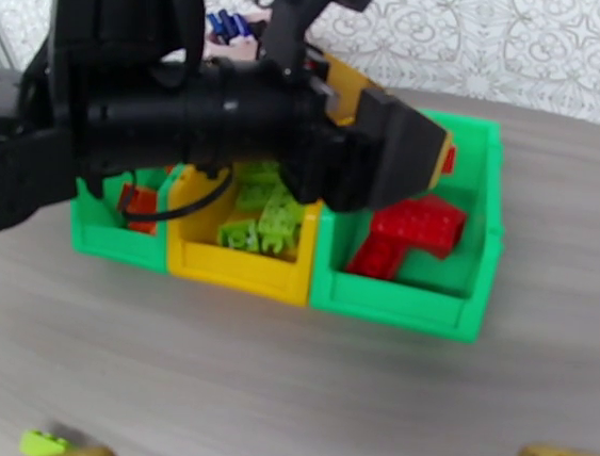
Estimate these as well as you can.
Question: i need the depth for the spot at (336, 413)
In cm, please. Digits only.
Answer: 28.8

Question: Compare the spot at (486, 95) with the spot at (245, 427): which one is closer to the camera?
Answer: spot at (245, 427)

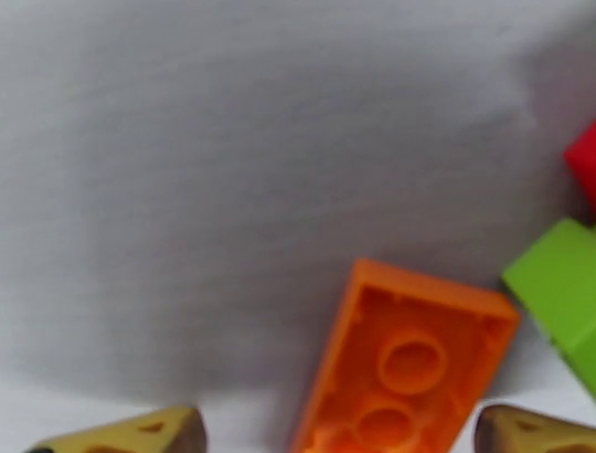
Question: i need the depth for the spot at (85, 297)
In cm, please. Digits only.
Answer: 9.6

